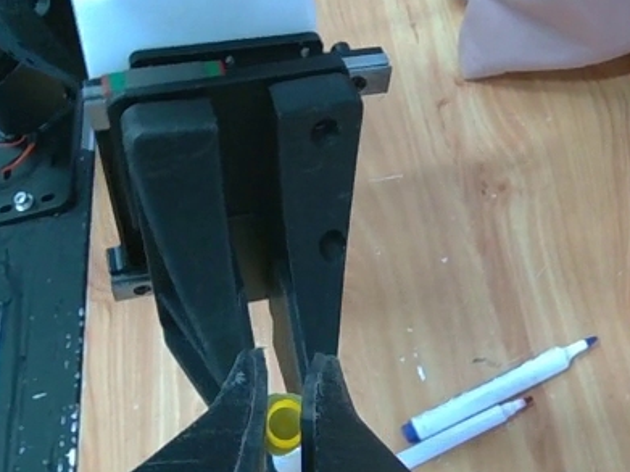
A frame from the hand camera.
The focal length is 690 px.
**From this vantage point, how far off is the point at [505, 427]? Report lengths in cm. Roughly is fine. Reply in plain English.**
From the look of it, the point at [505, 427] is 35 centimetres from the camera.

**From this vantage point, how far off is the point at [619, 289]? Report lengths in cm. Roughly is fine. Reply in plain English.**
From the look of it, the point at [619, 289] is 37 centimetres from the camera.

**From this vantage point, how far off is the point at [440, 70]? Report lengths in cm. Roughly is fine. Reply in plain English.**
From the look of it, the point at [440, 70] is 48 centimetres from the camera.

